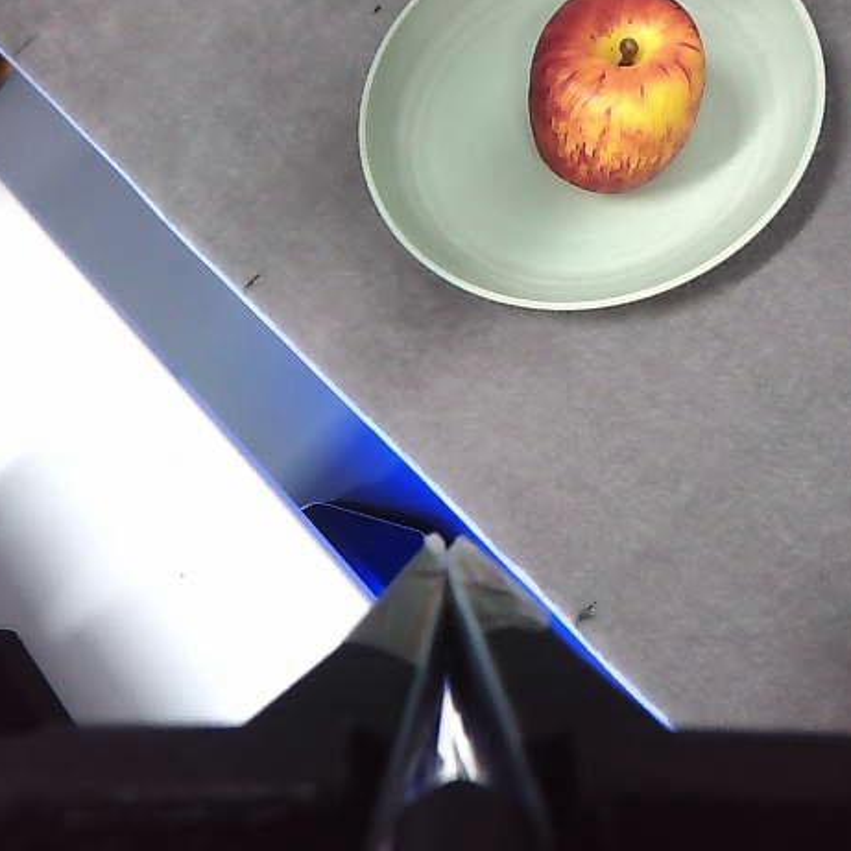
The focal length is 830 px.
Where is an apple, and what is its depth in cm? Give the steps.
Location: (617, 85)
Opposite edges: (532, 68), (698, 109)
Span in pixels = sqrt((698 - 532)^2 + (109 - 68)^2) = 171 px
Actual span: about 6.7 cm
Depth = focal length * actual span / span in pixels = 830 * 6.7 / 171 = 32.5 cm
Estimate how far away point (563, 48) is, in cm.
32.0
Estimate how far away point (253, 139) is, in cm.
42.5
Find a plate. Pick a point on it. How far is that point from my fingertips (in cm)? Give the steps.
Where the fingertips would meet: at (447, 565), depth: about 13.4 cm
Plate: at (453, 170), depth: about 39.5 cm
Forward = object depth - fingertip depth = 39.5 - 13.4 = 26.1 cm
Right of the fingertips: about 0.2 cm
Down from the fingertips: about -13.7 cm
Distance = sqrt(forward^2 + right^2 + down^2) = sqrt(26.1^2 + 0.2^2 + (-13.7)^2) = 29.5 cm
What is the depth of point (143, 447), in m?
0.384
